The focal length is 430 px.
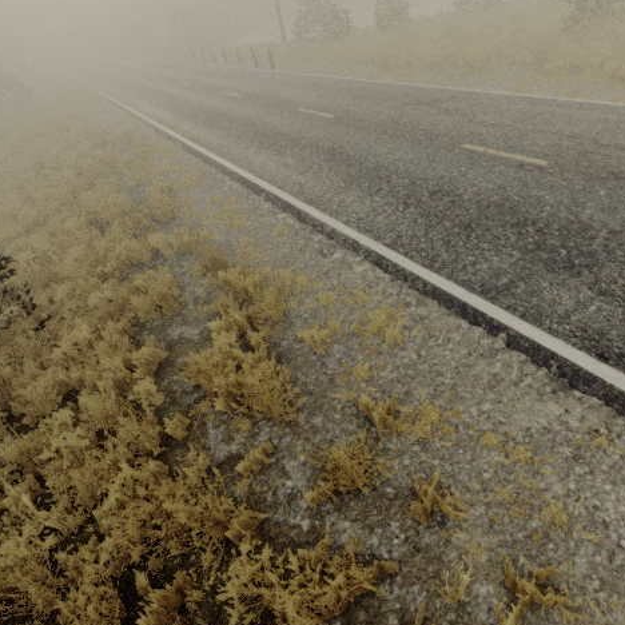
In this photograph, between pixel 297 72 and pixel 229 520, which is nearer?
pixel 229 520

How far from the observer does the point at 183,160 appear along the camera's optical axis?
13471mm

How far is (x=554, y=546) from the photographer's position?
3.39 m

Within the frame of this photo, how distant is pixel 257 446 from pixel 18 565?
7.42 feet

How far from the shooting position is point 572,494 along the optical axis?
3.63 m

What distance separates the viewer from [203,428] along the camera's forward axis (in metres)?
5.23

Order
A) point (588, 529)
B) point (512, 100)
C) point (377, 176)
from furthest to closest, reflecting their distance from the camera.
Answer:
point (512, 100)
point (377, 176)
point (588, 529)

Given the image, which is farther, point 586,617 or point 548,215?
point 548,215

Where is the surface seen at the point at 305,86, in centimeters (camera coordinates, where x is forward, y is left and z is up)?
(1705, 28, 940)

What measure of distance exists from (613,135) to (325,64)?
1648 centimetres

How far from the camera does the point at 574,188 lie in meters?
6.60

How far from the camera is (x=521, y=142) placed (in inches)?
329

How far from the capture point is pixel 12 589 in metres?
4.35

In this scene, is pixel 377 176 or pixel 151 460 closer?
pixel 151 460

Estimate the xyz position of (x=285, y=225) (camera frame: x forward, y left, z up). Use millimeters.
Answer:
(8522, 535, 1789)

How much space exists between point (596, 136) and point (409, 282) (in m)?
5.36

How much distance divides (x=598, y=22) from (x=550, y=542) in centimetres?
1917

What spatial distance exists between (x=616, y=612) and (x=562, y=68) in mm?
14211

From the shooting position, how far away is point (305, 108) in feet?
46.2

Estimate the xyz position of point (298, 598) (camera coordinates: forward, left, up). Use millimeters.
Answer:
(3139, 87, -1975)

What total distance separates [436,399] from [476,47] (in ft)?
55.5

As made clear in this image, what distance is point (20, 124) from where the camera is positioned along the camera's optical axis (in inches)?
935

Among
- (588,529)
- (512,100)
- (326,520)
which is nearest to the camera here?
(588,529)
